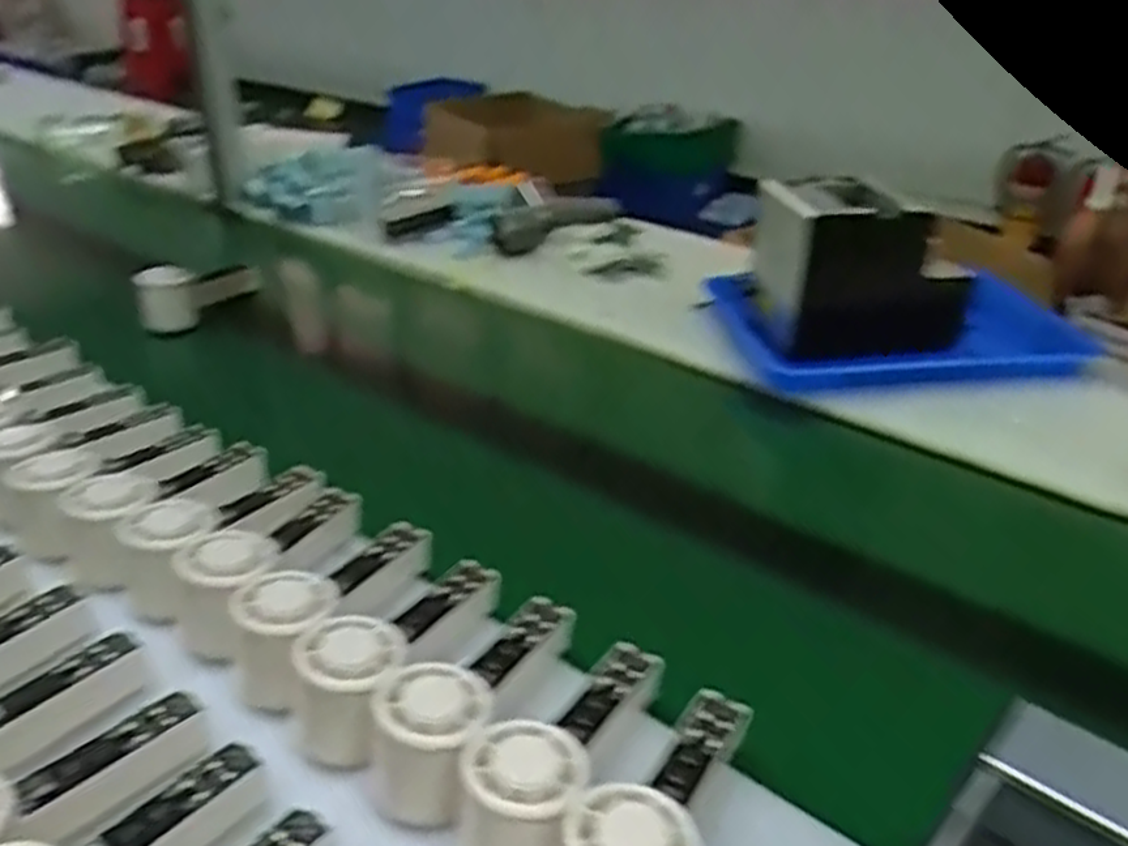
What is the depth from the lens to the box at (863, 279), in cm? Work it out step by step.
Edges: (752, 275), (974, 275)
Real size across the line of sight ≈ 22.2 cm
Apparent size = 974 - 752 = 222 px
Focal length ≈ 950 px
Distance = focal length × real size / apparent size = 950 × 22.2 / 222 = 95.0 cm
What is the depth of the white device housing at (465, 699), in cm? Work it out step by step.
Edges: (535, 596), (386, 819)
Real size across the line of sight ≈ 14.2 cm
Apparent size = √((535 - 386)² + (819 - 596)²) = 268 px
Distance = focal length × real size / apparent size = 950 × 14.2 / 268 = 50.3 cm
